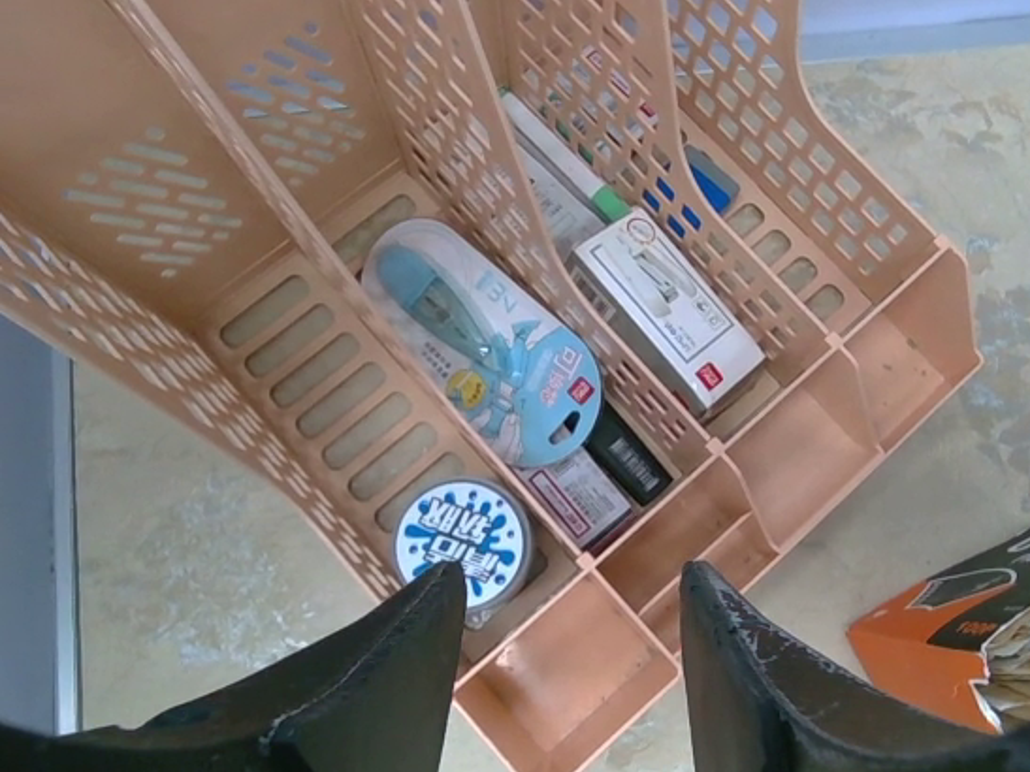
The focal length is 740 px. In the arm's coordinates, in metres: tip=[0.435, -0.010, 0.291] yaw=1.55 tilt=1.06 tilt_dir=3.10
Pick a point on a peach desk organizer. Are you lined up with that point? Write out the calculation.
Peach desk organizer: pixel (228, 317)
Where the gripper would land, going straight down: (570, 609)
Gap right in the image ≈ -0.201 m
Gap up in the image ≈ 0.165 m
Image right, in the arm's axes = (cos(yaw), sin(yaw)) = (cos(1.55), sin(1.55)) = (0.021, 1.000)
Image up, in the arm's axes = (-sin(yaw), cos(yaw)) = (-1.000, 0.021)
Move = gap right · image right + gap up · image up = -0.201 · (0.021, 1.000) + 0.165 · (-1.000, 0.021) = (-0.169, -0.198) m
New position = tip + move = (0.435, -0.010) + (-0.169, -0.198) = (0.266, -0.208) m
Distance to move = √((-0.169)² + (-0.198)²) = 0.260 m
Lined up (within 0.02 m)? 0.260 ≥ 0.02, so no
